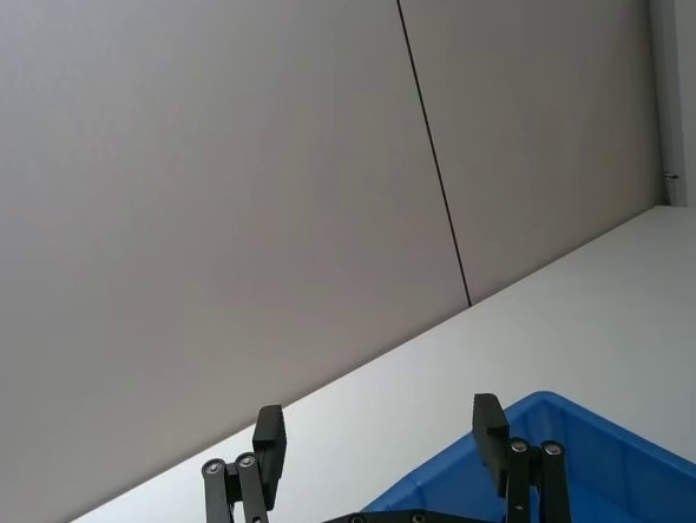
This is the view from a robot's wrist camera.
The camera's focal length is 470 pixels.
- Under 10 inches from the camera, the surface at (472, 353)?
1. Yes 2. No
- 2
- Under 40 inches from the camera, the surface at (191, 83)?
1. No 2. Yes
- 2
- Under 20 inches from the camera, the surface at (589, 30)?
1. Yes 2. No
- 2
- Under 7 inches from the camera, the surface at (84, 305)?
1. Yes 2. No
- 2
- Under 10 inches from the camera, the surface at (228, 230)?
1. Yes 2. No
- 2
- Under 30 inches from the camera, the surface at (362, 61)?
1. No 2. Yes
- 2
